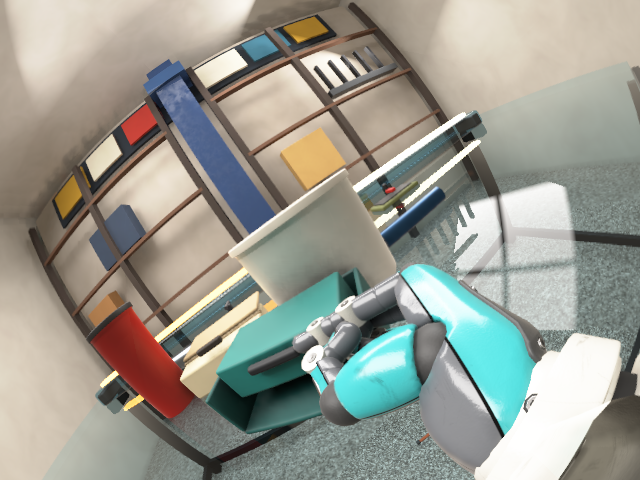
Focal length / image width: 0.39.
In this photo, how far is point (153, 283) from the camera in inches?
76.22

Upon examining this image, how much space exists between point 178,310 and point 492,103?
353.8cm

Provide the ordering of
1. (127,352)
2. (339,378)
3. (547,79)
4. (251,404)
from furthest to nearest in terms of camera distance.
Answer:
(547,79) > (127,352) > (251,404) > (339,378)

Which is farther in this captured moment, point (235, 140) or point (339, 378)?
point (235, 140)

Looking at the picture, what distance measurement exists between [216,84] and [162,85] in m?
0.553

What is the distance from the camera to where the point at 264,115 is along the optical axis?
2056 millimetres

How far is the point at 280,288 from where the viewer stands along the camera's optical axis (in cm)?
26.4

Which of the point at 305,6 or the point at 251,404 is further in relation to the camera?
the point at 305,6

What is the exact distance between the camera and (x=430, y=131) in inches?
96.42

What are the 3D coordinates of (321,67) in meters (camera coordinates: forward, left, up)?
(2.129, -0.015, 1.765)

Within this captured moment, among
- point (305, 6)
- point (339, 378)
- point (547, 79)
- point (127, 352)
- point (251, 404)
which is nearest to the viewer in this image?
point (339, 378)

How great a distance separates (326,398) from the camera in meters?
0.060

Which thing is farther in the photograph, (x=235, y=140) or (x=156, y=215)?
(x=156, y=215)

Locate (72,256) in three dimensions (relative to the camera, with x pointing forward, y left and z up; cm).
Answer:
(168.3, 258.8, -17.3)

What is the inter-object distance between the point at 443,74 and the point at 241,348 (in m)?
2.836

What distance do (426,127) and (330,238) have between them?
279.3 cm

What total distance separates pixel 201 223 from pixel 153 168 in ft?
2.361

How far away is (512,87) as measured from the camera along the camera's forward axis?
1.398m

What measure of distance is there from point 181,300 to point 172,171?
1178 millimetres

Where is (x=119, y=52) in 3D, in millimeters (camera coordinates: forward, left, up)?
(1086, 1565, 1463)

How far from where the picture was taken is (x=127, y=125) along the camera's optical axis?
1667 millimetres

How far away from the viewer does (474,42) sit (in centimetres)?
138.3

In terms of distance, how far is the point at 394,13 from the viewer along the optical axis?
176.7cm
